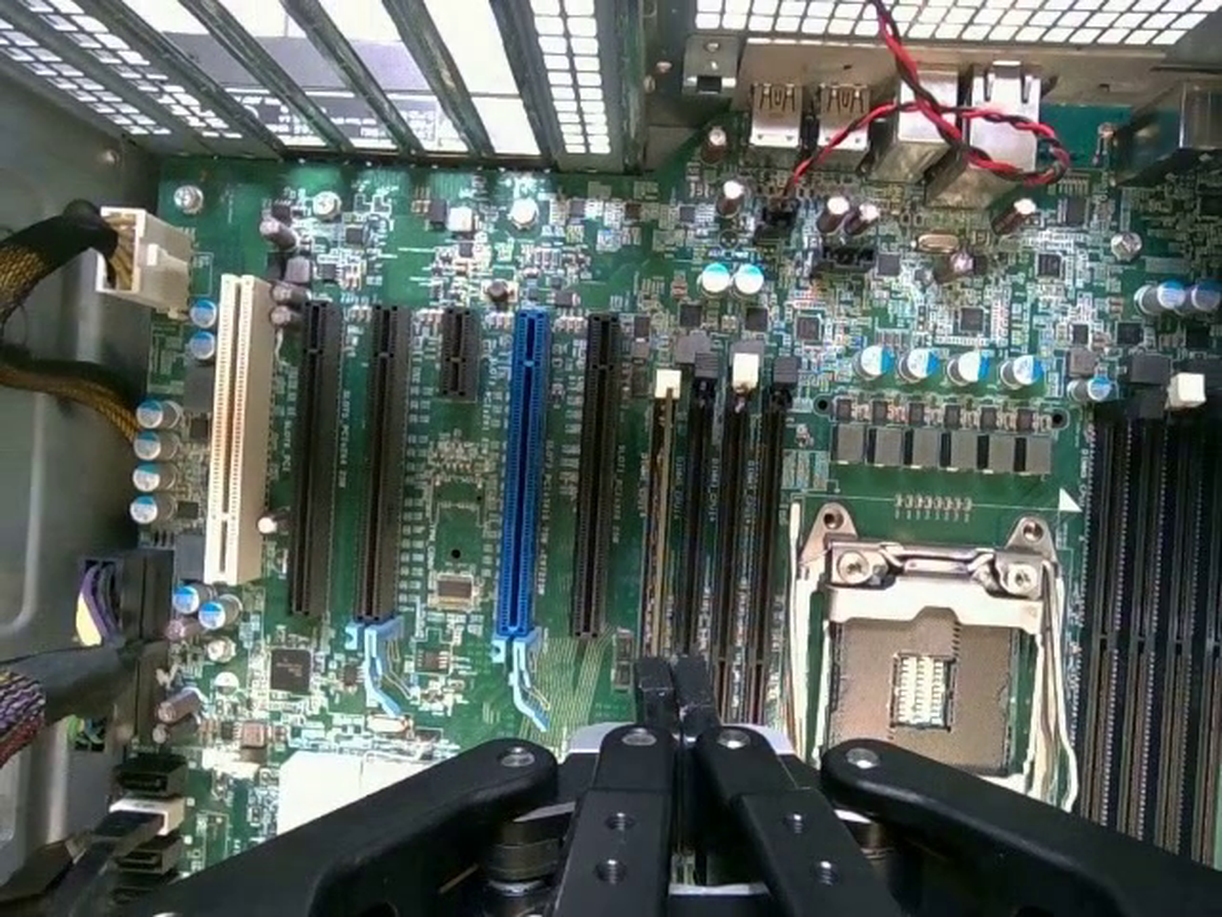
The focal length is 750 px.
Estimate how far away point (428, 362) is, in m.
0.22
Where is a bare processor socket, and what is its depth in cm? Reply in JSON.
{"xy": [927, 660], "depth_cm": 21.0}
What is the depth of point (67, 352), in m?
0.20
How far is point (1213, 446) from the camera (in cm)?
20.5
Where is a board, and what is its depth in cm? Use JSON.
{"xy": [554, 688], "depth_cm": 21.7}
